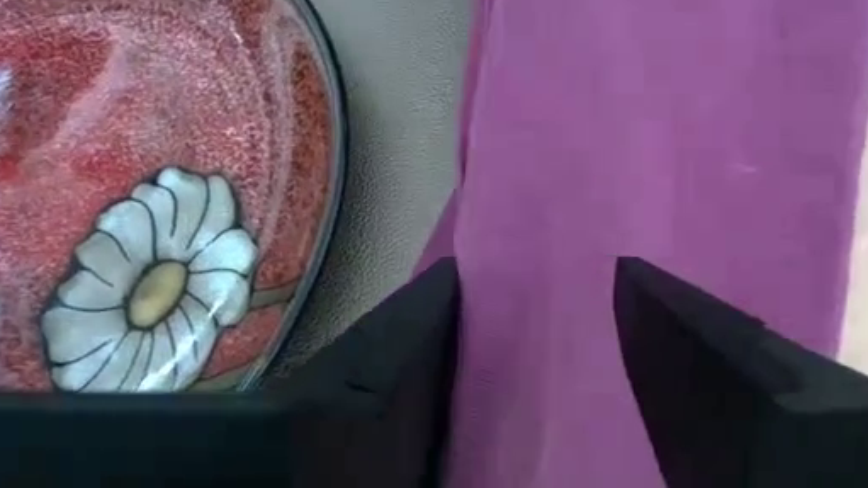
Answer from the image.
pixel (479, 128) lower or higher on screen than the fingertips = higher
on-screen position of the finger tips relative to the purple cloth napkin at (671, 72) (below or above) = below
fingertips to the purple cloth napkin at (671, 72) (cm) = right: 5; up: 3; forward: 8
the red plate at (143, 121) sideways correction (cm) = left: 12
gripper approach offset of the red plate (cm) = 8
